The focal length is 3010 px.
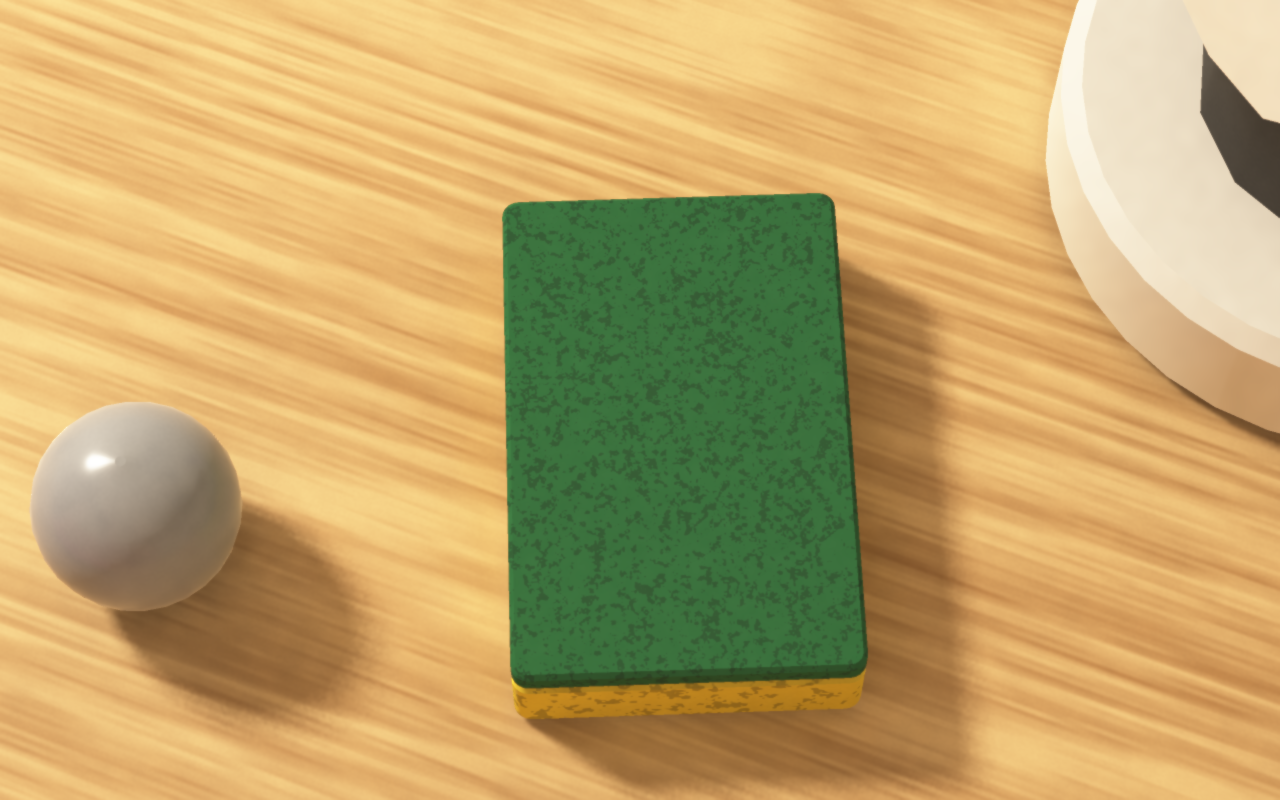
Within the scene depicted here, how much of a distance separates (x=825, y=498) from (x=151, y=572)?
0.14 m

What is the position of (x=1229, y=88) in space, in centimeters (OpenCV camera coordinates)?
(12.2, -6.4, 62.1)

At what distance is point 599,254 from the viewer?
63.9 cm

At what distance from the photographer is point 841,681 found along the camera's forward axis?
604 millimetres

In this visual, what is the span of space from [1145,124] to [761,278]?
0.09 metres

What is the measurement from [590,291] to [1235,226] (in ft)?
0.45

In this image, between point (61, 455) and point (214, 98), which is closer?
point (61, 455)

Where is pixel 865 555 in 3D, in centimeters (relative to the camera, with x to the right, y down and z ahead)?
(4.7, 3.3, 63.4)

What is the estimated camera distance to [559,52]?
2.264ft

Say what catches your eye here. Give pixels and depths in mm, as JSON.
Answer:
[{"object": "ball", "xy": [135, 506], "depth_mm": 595}]

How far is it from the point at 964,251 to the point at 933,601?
8.4 cm

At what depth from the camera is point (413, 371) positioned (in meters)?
0.65

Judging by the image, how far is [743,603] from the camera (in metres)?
0.60

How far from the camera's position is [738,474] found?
61.6cm

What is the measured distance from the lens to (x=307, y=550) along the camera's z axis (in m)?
0.64

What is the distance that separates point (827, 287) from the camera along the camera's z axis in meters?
0.64

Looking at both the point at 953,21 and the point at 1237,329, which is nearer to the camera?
the point at 1237,329

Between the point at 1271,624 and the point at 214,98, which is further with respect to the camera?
the point at 214,98
